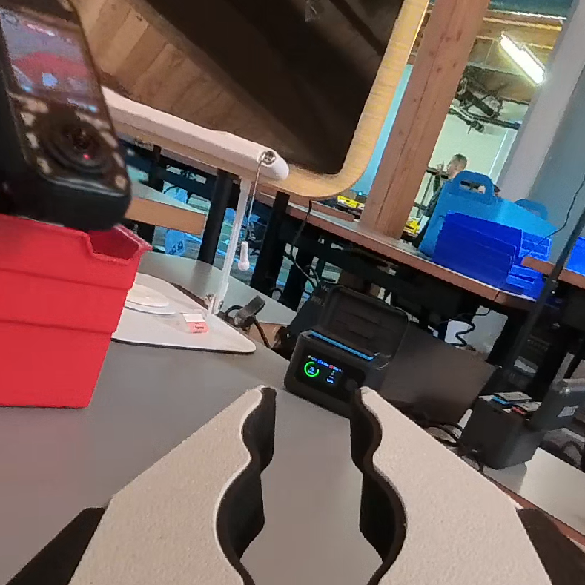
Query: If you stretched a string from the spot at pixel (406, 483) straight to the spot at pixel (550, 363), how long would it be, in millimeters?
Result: Best guess: 2055 mm.
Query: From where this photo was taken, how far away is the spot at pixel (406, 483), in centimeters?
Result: Roughly 9.5 cm from the viewpoint.
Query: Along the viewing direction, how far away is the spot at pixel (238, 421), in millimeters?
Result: 116 mm or so.
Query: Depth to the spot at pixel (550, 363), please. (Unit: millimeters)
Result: Close to 1957 mm.
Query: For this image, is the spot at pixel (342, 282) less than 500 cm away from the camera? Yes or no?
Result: yes
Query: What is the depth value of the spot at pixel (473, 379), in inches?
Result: Approximately 23.1 in.
